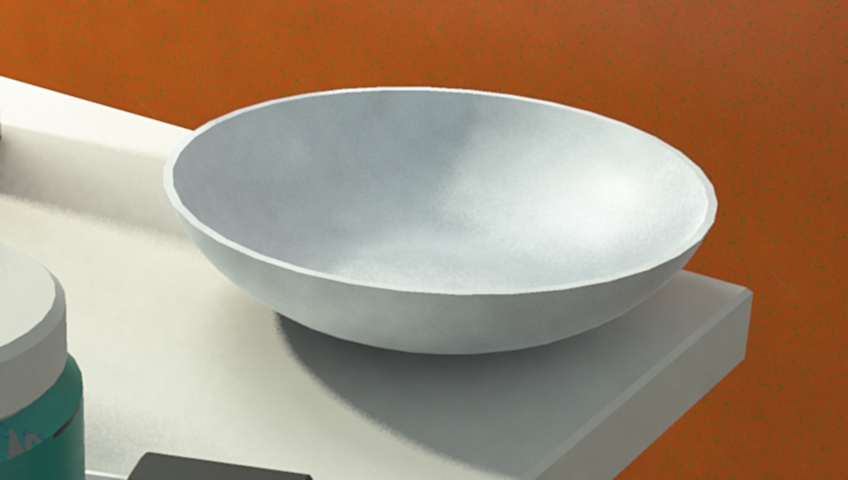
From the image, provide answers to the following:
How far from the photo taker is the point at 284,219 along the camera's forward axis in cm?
67.2

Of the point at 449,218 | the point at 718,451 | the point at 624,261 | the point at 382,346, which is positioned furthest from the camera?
the point at 718,451

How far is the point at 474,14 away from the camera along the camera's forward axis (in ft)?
2.884

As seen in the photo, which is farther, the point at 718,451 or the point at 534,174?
the point at 718,451

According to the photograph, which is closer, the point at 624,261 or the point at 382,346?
the point at 382,346

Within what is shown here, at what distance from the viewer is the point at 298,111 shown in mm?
695

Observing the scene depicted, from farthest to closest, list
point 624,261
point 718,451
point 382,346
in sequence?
1. point 718,451
2. point 624,261
3. point 382,346

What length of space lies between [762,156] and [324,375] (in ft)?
0.997

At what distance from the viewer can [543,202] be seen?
692 mm

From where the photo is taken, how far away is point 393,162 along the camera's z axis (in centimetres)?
70.5

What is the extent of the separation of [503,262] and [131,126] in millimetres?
197

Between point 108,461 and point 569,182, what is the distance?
0.227 m

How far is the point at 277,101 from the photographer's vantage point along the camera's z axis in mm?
691

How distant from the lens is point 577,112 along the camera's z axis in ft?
2.288

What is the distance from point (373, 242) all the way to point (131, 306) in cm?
9.5

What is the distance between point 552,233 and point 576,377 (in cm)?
9.5

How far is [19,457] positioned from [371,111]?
0.376m

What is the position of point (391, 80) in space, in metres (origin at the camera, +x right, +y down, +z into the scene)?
(-0.016, -0.077, 0.916)

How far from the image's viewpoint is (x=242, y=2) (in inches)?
37.39

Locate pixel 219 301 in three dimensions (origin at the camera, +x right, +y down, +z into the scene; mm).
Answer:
(-68, 21, 635)

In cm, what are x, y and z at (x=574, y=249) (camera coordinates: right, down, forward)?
(5.3, 0.3, 67.0)

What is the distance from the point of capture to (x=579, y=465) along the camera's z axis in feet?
1.868

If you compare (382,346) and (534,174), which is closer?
(382,346)
